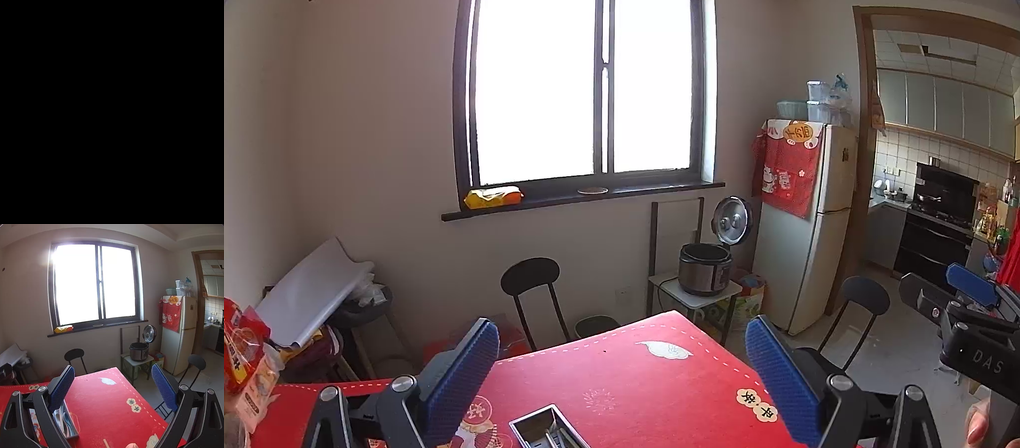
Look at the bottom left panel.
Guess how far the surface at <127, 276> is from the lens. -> 1.596 metres, roughly.
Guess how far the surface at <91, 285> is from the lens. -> 1.415 metres, roughly.
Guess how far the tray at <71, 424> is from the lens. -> 0.345 metres, roughly.
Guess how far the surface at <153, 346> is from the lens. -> 1.970 metres, roughly.
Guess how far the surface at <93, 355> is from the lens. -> 1.544 metres, roughly.
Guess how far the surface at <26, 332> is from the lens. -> 1.086 metres, roughly.
